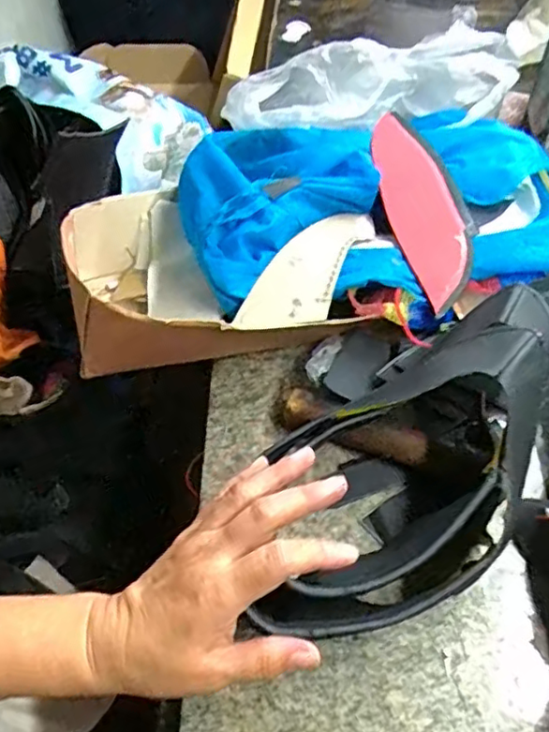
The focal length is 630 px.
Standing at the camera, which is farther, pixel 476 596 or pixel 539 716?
pixel 476 596

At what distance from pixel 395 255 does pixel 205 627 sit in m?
0.34

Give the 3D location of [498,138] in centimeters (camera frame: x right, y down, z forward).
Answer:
(20.6, -20.9, 57.6)

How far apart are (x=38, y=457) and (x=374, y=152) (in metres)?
0.50

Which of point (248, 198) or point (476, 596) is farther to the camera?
point (248, 198)

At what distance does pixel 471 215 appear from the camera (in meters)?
0.54

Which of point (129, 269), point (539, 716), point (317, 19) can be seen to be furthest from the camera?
point (317, 19)

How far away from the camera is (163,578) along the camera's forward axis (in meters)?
0.34

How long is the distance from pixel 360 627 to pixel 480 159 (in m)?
0.42

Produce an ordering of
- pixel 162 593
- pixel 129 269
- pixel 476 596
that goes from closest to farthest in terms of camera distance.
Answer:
pixel 162 593
pixel 476 596
pixel 129 269

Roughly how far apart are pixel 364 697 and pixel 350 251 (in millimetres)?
342

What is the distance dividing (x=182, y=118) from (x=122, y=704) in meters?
0.85

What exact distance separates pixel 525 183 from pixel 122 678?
489 mm

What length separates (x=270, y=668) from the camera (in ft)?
1.05

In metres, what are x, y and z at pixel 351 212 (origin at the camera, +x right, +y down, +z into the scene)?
(0.070, -0.139, 0.567)

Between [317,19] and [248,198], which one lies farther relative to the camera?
[317,19]

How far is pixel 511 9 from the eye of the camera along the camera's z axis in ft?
2.92

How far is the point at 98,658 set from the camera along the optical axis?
320 mm

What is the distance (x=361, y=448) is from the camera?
49.3 cm

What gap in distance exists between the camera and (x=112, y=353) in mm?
512

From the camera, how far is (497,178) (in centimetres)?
53.9

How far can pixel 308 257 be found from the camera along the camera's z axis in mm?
537

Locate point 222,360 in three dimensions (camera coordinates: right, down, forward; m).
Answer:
(-0.046, -0.005, 0.557)
